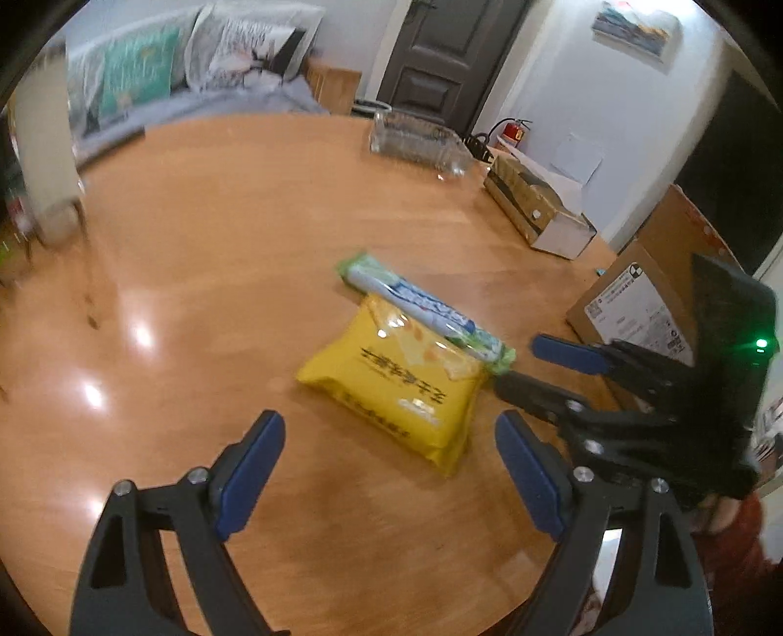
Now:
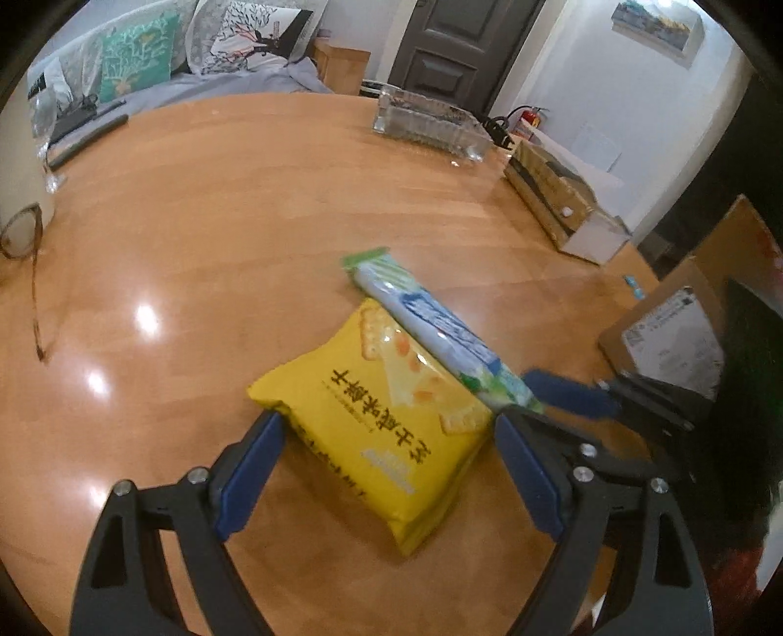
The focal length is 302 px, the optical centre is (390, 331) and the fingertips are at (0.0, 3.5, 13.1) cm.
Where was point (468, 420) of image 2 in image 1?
[465, 369]
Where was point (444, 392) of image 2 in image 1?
[443, 352]
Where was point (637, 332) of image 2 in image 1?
[596, 306]
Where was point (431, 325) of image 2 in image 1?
[416, 304]
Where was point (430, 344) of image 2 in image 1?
[420, 319]
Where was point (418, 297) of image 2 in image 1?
[400, 285]
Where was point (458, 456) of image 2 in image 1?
[465, 395]
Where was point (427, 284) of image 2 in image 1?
[410, 276]
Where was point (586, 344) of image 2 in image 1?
[555, 320]
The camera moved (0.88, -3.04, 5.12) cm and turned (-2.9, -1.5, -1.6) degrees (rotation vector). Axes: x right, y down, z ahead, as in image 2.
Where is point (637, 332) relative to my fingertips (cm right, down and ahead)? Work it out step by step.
Match in image 1: (596, 306)
Lens distortion: too large to triangulate
Depth by eye ≈ 17.6 cm
Right of the camera ≈ 19.2 cm
Down from the camera ≈ 0.1 cm
From the fingertips = (right, down, depth) − fingertips = (19.2, 0.1, 17.6) − (0.0, 3.5, 13.1) = (19.2, -3.4, 4.5) cm
Between the fingers? no
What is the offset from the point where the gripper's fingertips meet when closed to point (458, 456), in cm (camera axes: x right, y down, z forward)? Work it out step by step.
Match in image 1: (465, 395)
Lens distortion: too large to triangulate
Depth by eye ≈ 12.2 cm
Right of the camera ≈ 3.0 cm
Down from the camera ≈ 5.5 cm
From the fingertips = (right, down, depth) − fingertips = (3.0, 5.5, 12.2) − (0.0, 3.5, 13.1) = (3.0, 2.0, -0.9) cm
Between the fingers? maybe
